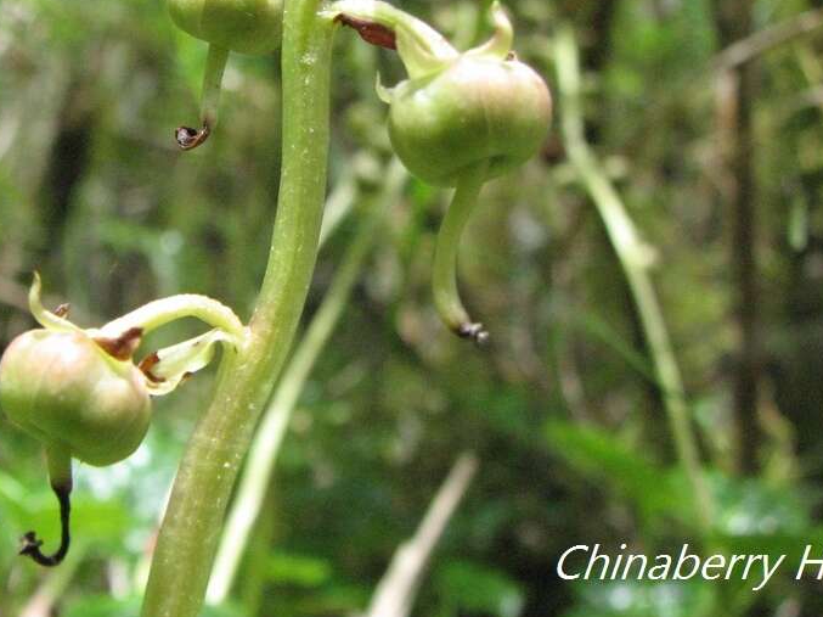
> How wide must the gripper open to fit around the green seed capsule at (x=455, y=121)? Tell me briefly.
Roughly 0.6 cm.
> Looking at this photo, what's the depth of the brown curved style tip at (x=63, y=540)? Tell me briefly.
Somewhere near 6.4 cm.
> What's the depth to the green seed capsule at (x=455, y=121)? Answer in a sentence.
I'd estimate 6.4 cm.
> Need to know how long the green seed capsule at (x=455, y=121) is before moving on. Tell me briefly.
1.2 cm end to end.
